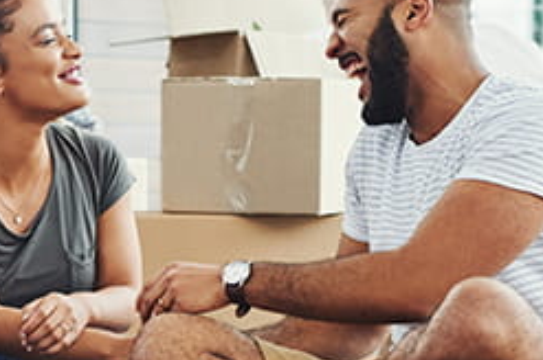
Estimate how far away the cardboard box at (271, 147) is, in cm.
277.1
